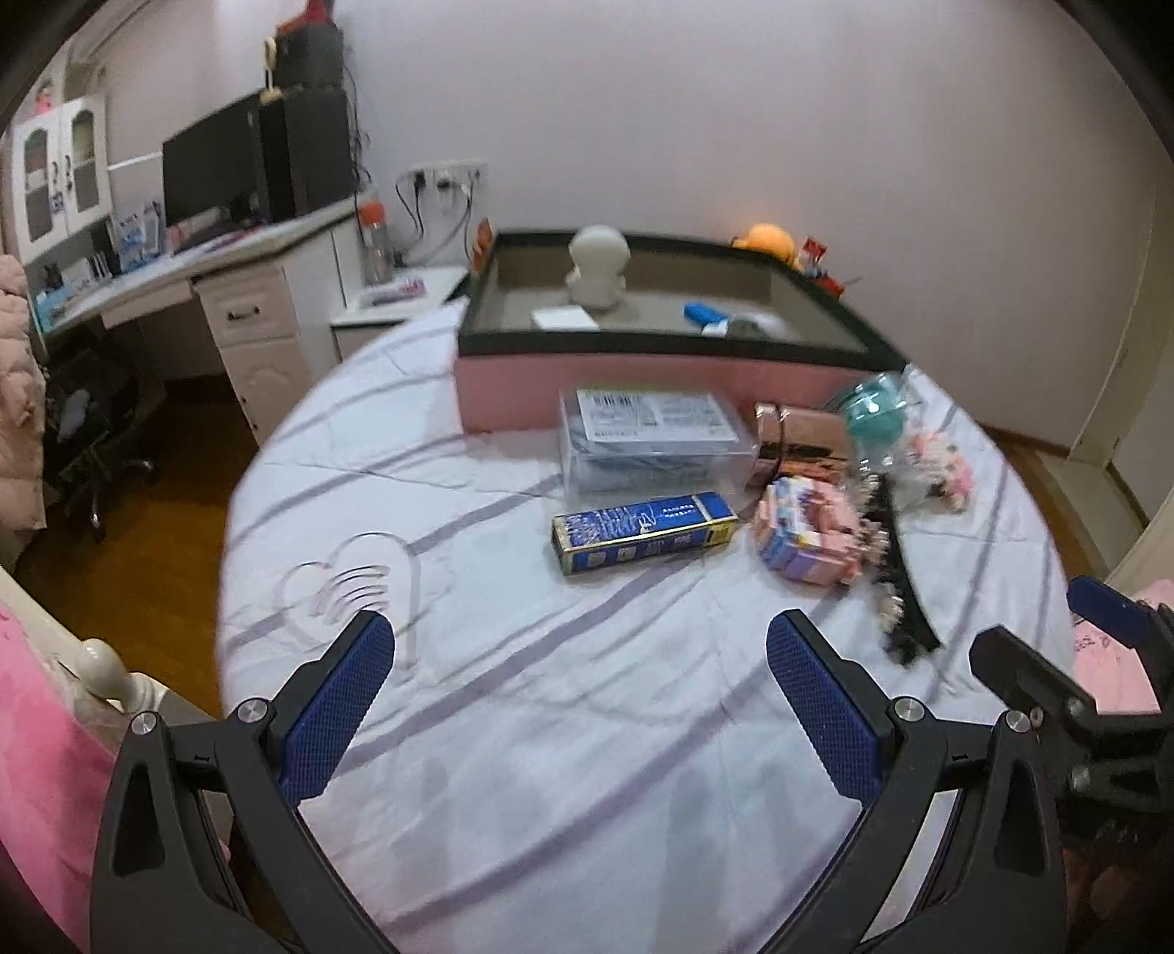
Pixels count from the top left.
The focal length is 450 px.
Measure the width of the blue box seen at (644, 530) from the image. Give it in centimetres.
2.4 centimetres.
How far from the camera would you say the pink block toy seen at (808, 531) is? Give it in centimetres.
17.3 centimetres.
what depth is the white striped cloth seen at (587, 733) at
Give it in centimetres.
13.1 centimetres.
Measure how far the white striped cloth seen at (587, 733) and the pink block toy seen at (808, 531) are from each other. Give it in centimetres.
12.0 centimetres.
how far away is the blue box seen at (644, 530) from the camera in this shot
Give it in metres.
0.180 metres.
